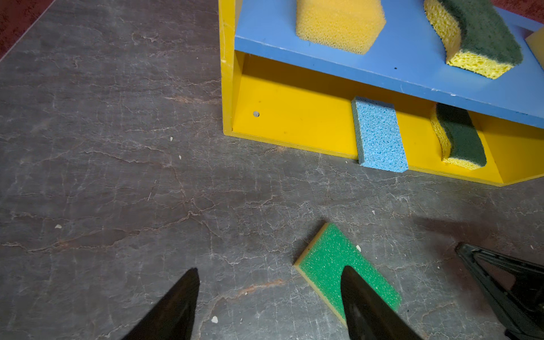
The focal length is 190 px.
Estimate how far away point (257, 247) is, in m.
0.234
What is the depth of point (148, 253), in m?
0.209
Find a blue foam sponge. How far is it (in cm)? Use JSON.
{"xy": [380, 148], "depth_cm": 29.7}
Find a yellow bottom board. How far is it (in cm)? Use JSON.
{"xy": [301, 99], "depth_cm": 31.8}
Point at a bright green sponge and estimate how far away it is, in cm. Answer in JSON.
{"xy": [331, 253], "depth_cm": 22.9}
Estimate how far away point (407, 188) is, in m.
0.313
